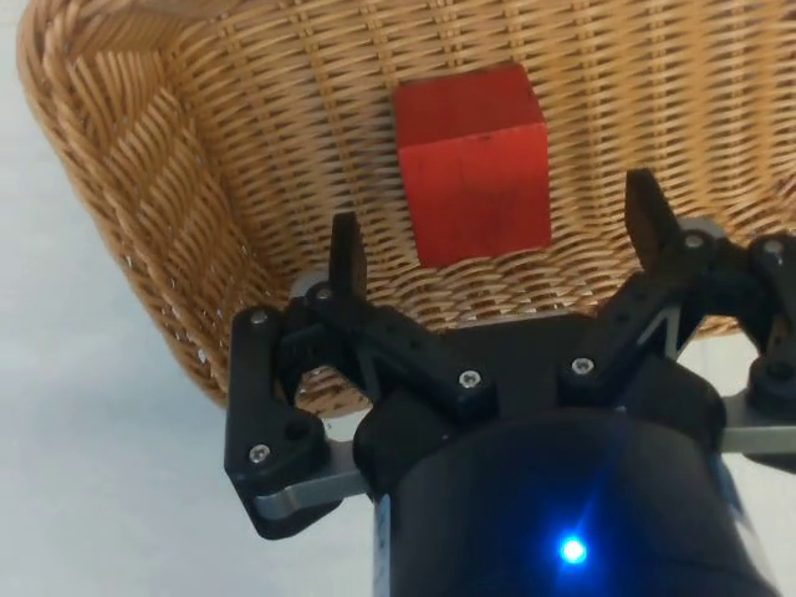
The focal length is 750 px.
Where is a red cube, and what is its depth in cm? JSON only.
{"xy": [470, 129], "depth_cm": 24.9}
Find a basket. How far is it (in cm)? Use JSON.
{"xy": [214, 127], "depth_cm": 29.7}
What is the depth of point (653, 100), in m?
0.30
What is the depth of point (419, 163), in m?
0.25
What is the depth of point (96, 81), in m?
0.25
